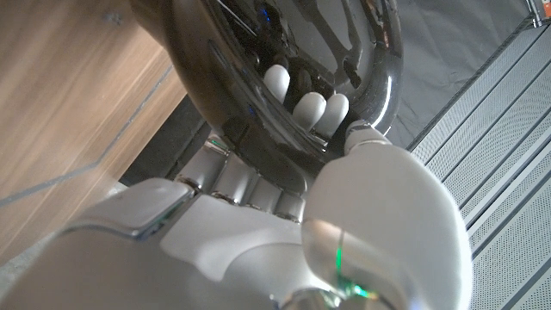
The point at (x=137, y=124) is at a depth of 46 cm.
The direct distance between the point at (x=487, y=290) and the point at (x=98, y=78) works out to 183 cm.
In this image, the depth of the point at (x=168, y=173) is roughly 72 cm.
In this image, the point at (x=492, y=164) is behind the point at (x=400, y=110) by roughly 42 cm.
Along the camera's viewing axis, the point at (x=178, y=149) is 71 cm out.
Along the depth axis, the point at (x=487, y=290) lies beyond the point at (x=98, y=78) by 85 cm.
